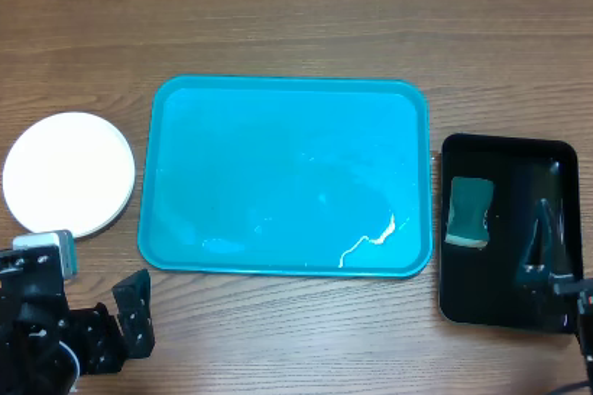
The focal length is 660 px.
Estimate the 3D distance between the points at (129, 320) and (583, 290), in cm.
38.3
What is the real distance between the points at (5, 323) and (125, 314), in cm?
13.8
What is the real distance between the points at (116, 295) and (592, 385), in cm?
41.8
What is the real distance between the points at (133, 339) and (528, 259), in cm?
36.3
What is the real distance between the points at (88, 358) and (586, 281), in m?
0.423
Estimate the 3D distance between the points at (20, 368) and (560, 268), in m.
0.431
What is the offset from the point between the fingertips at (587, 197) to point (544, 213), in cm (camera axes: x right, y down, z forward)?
-4.8, 1.4, -2.0
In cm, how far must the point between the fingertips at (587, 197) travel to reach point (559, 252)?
7.7
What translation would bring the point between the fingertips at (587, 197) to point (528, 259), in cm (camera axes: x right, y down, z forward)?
-5.5, 5.7, 0.0
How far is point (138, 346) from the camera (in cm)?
57.1
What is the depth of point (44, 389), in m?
0.488
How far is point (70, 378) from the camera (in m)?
0.519
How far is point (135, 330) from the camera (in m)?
0.564
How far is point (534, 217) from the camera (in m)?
0.605
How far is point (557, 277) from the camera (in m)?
0.555
